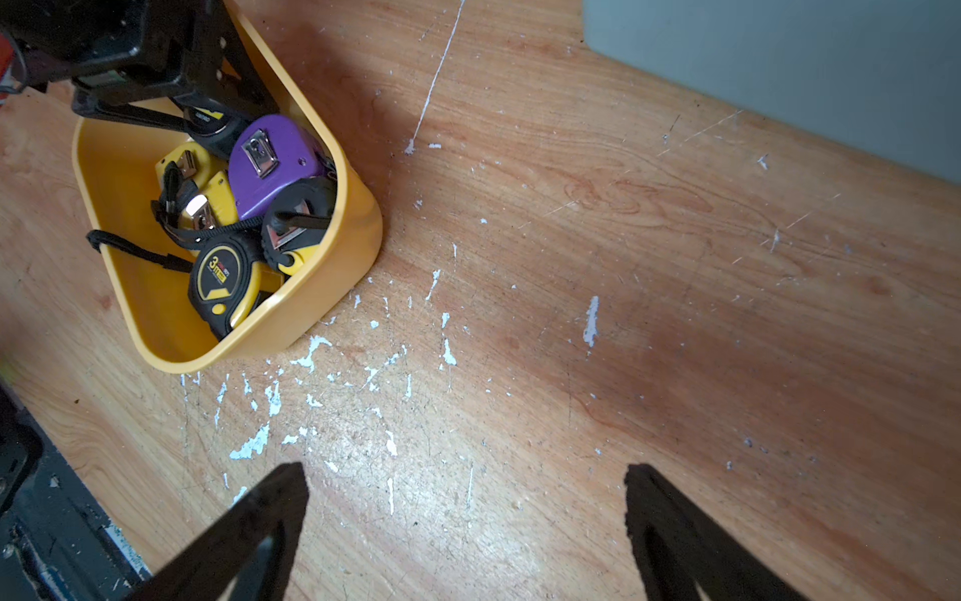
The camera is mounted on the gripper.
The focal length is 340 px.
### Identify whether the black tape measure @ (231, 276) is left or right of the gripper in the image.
left

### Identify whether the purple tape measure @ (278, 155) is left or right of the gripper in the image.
left

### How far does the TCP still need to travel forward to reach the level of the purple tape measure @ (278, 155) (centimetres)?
16.9 cm

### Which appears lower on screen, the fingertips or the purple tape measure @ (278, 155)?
the fingertips

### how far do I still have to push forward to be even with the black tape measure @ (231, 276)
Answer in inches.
5.3 in

